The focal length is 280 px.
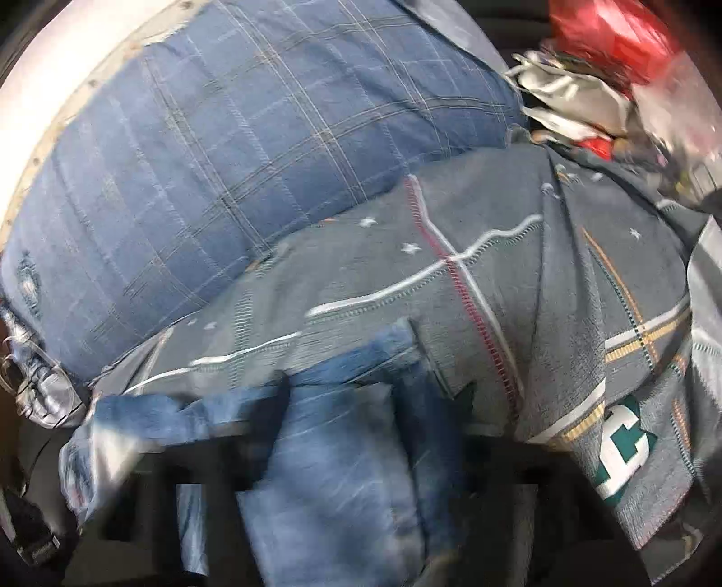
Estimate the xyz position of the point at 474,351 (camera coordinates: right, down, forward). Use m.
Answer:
(0.082, 0.034, 0.176)

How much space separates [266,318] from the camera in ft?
0.89

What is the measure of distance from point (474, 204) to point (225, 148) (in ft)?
0.98

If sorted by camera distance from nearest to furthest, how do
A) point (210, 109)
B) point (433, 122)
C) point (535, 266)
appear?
point (535, 266)
point (210, 109)
point (433, 122)

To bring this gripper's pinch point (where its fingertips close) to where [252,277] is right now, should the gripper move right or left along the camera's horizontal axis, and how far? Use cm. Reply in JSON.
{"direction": "left", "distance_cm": 13.0}

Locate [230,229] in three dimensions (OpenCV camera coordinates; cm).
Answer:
(-16.2, -9.5, 32.8)

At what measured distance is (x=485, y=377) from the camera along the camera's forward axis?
164mm

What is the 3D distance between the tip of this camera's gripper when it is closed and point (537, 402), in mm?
114

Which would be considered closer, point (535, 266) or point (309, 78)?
point (535, 266)

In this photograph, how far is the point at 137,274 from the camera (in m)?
0.32

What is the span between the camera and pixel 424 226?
0.27 meters

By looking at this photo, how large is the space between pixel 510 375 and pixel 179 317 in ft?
1.47

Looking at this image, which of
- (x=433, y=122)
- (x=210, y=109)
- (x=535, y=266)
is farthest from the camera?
(x=433, y=122)

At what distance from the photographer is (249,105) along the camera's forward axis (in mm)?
254

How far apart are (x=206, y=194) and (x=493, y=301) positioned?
1.114ft

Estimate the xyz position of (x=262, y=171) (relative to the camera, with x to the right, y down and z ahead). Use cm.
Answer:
(-11.2, -15.9, 29.8)

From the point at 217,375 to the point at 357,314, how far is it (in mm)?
159

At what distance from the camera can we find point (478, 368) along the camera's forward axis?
0.555 ft

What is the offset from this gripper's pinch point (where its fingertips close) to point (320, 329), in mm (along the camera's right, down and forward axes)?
(-30, -14, 103)

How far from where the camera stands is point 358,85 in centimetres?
26.2

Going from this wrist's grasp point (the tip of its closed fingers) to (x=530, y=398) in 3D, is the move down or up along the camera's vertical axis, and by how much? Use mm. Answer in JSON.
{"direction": "down", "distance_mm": 23}

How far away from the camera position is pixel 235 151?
27.9cm

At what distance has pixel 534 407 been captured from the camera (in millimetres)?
136

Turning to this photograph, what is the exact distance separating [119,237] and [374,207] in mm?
372

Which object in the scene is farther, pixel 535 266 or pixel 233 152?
pixel 233 152

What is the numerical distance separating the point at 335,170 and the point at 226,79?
0.19 m

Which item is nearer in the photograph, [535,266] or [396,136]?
[535,266]
